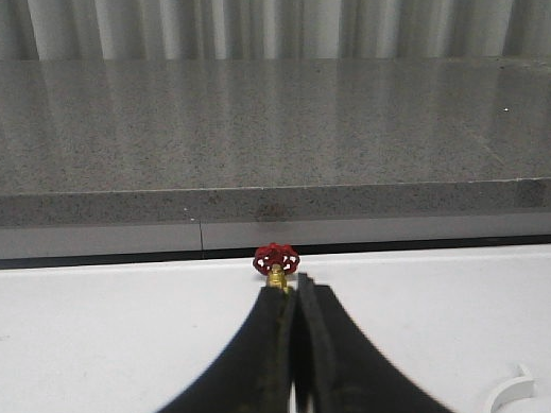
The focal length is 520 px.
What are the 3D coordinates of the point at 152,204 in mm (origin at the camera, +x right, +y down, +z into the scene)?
(-137, -2, 588)

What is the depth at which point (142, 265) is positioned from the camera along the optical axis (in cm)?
61.9

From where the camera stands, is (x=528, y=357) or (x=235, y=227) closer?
(x=528, y=357)

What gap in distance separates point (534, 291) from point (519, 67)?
2.103 ft

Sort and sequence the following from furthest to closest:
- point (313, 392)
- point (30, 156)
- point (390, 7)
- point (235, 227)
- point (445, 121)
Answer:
point (390, 7)
point (445, 121)
point (30, 156)
point (235, 227)
point (313, 392)

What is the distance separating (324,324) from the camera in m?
0.101

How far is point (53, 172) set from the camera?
2.057 feet

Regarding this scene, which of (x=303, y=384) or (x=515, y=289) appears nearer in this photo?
(x=303, y=384)

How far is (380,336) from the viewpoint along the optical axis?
0.509 meters

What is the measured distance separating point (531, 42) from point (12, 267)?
3.681 ft

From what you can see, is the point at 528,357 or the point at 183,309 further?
the point at 183,309

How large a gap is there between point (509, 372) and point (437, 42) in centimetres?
84.7

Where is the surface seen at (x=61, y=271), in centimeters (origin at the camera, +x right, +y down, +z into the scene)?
(-24.7, 7.4, 61.4)

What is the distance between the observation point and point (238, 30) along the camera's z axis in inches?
43.19

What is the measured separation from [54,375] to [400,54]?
37.93 inches

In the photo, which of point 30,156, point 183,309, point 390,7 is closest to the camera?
point 183,309

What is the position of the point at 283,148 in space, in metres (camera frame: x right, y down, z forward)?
(0.011, -0.077, 0.683)

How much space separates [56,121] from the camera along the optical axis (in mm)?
787

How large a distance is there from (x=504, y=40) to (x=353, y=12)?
1.142 feet

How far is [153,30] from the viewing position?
1.106m

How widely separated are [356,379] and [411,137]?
2.179 ft

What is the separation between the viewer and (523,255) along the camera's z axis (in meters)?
0.618

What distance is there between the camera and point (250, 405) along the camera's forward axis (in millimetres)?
73
